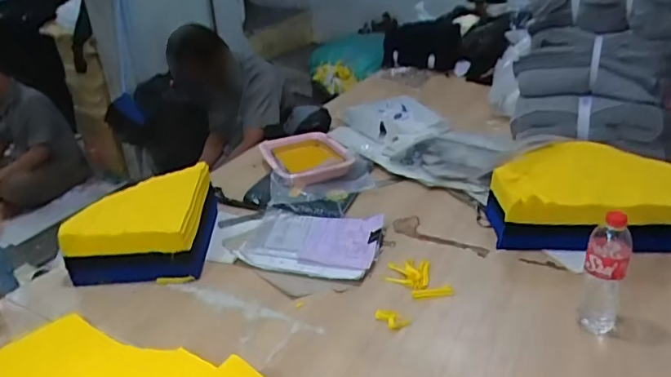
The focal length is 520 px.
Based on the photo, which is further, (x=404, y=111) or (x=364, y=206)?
(x=404, y=111)

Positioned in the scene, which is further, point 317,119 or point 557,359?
point 317,119

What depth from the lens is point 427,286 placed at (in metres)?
1.012

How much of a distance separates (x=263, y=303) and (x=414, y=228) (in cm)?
41.0

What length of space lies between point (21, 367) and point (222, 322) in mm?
333

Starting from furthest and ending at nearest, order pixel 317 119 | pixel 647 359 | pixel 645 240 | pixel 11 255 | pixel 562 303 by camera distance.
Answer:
pixel 11 255, pixel 317 119, pixel 645 240, pixel 562 303, pixel 647 359

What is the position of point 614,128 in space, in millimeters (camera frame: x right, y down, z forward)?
(748, -161, 1406)

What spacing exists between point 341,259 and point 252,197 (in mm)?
350

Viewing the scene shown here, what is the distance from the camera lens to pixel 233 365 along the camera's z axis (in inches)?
30.41

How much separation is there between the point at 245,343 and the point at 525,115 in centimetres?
96.8

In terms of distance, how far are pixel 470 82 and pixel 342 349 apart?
1.403 meters

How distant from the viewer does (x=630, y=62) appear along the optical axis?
1.347 metres

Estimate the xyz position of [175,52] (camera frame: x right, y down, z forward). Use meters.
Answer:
(-0.738, -0.625, 2.412)

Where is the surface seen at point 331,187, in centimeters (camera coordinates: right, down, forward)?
(-1.2, -0.3, 137.8)

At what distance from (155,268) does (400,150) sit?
2.518 ft

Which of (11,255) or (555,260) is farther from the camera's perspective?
(11,255)

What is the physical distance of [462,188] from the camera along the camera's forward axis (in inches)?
53.17

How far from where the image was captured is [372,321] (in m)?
0.933

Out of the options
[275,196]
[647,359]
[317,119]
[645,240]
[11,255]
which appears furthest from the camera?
[11,255]

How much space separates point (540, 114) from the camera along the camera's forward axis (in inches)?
56.18

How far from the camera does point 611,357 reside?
83.3 centimetres

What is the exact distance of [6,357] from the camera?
0.863 metres

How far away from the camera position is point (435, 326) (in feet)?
3.015
